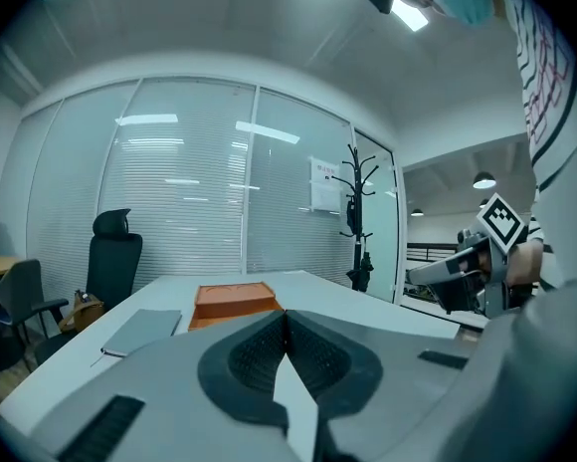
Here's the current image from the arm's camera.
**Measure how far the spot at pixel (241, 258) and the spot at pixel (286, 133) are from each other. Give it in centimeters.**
110.0 cm

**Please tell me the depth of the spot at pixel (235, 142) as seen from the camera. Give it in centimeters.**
100.5 cm

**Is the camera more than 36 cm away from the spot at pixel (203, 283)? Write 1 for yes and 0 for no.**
1

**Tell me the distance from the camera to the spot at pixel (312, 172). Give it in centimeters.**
127.2 cm

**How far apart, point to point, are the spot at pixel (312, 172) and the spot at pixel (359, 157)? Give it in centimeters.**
90.0 cm

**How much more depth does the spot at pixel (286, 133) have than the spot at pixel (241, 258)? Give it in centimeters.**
19.3 cm

